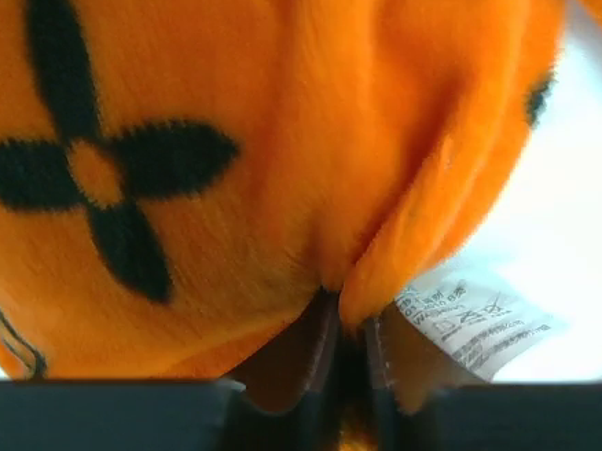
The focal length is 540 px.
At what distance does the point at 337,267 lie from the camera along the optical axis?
12.1cm

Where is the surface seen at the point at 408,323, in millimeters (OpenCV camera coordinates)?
(20, 19, 102)

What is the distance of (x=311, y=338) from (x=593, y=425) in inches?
2.69

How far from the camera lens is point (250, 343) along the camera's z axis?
0.141 metres

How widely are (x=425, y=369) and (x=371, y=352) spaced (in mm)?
12

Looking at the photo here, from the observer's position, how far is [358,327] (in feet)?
0.355

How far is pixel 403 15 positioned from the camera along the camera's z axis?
0.103 metres

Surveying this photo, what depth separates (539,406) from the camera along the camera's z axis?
0.031 meters

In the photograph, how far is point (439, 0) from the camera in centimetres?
10.1

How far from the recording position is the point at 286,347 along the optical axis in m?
0.093

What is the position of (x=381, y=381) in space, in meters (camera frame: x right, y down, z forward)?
(0.011, 0.022, 0.076)

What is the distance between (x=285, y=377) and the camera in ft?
0.260

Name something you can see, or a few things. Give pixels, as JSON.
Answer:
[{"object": "pillowcase", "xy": [164, 48]}, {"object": "white tag", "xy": [473, 319]}]

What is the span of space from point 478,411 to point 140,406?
0.021 meters
